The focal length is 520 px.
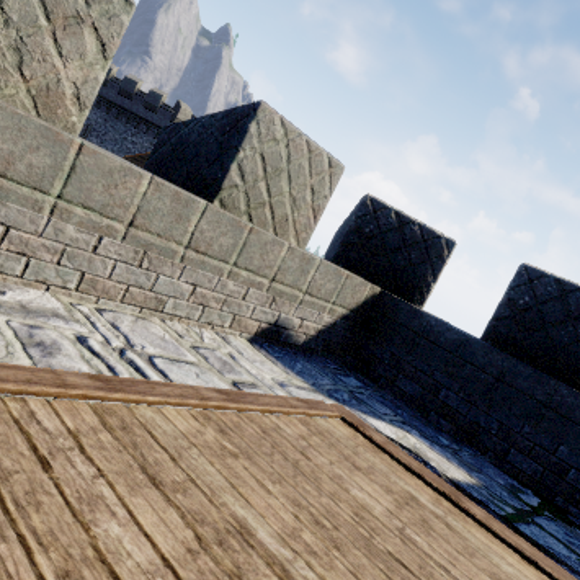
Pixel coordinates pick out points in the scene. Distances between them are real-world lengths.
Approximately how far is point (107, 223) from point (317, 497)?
239 cm

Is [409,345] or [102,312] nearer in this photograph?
[102,312]

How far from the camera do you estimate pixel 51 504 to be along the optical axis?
1.70m

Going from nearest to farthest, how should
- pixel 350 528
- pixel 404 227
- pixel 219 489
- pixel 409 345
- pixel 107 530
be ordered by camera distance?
pixel 107 530
pixel 219 489
pixel 350 528
pixel 409 345
pixel 404 227

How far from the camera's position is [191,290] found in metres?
4.51

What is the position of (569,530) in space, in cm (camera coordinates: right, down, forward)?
(227, 195, 397)

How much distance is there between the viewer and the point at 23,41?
3332 millimetres

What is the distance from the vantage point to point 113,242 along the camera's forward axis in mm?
3893

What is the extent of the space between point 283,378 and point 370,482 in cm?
151

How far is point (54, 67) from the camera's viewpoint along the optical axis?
3485mm

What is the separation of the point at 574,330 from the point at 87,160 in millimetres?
4644

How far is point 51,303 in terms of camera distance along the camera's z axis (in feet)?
11.6

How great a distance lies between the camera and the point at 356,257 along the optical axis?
21.7ft

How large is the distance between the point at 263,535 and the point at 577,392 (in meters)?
3.90

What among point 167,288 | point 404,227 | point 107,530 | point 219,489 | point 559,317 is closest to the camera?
point 107,530

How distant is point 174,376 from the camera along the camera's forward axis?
3270 mm

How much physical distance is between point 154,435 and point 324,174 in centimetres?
358

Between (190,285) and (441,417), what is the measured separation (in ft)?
9.95

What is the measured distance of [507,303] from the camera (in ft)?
18.3

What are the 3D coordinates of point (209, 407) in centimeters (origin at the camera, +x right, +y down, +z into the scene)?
(-45, 68, 303)

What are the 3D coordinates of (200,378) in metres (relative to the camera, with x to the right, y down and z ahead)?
(-0.57, 0.58, 3.46)

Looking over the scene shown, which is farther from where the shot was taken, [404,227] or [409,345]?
[404,227]

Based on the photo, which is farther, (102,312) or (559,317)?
(559,317)
